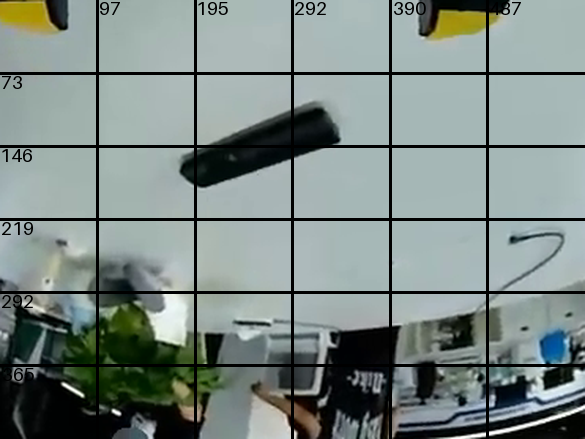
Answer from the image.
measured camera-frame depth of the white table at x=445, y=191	33.9 cm
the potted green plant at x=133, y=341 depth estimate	59.2 cm
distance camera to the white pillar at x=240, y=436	257.9 cm
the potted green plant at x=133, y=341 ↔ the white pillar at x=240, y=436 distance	264.7 cm
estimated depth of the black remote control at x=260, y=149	27.3 cm
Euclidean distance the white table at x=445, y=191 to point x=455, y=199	2.5 cm
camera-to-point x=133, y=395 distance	58.3 cm
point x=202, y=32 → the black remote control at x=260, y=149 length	11.2 cm
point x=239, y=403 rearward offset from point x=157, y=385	214.9 cm
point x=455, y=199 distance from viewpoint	35.3 cm
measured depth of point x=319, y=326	101.1 cm
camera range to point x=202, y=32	18.5 cm
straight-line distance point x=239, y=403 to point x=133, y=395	254.8 cm
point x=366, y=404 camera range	175.1 cm
